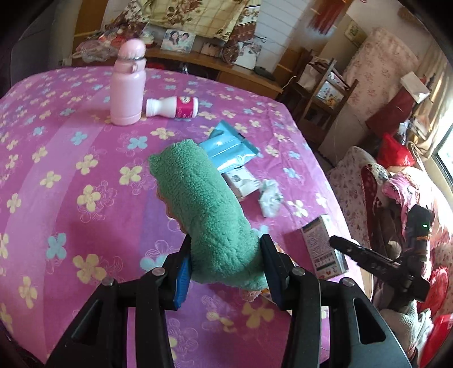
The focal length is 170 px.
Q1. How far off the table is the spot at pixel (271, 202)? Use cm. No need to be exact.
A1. 2

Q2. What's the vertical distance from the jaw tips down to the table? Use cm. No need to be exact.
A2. 8

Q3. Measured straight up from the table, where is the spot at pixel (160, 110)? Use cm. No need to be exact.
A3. 2

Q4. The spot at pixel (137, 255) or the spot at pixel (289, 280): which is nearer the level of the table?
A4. spot at pixel (137, 255)

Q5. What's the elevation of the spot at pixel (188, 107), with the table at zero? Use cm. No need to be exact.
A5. 4

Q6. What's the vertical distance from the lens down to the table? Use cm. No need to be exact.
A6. 20

